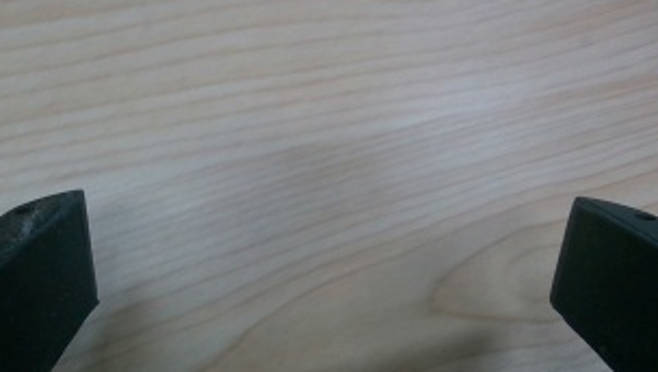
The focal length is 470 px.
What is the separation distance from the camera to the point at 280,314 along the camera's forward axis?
4.12 inches

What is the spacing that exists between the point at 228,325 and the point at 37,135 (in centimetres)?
7.1

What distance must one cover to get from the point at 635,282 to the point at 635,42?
11.2 cm

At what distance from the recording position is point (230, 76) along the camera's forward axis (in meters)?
0.132

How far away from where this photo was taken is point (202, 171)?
0.118 meters

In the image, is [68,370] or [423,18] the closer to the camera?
[68,370]

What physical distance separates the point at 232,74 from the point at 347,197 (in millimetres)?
49

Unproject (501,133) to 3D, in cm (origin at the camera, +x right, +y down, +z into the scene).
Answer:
(4.7, -1.5, 13.6)

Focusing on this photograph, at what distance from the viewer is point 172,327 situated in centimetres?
10.0

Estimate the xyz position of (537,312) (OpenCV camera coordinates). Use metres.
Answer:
(0.048, 0.029, 0.114)

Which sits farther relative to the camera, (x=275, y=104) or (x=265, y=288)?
(x=275, y=104)

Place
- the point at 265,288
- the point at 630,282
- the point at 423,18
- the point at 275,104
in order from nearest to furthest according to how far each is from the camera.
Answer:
the point at 630,282 → the point at 265,288 → the point at 275,104 → the point at 423,18

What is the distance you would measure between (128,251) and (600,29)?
0.157m

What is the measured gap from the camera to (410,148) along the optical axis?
0.129 m

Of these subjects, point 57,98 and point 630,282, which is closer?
point 630,282

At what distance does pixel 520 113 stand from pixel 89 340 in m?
0.126

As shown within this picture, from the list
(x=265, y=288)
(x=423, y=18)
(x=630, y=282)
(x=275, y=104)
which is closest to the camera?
(x=630, y=282)

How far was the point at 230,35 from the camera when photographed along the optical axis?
13.9 cm

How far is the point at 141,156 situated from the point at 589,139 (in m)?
0.123

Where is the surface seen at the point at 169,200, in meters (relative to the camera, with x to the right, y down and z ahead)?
(-0.040, 0.003, 0.113)

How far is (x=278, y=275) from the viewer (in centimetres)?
10.9

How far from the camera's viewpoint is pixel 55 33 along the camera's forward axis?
13.1 cm

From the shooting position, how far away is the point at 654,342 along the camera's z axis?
75 mm
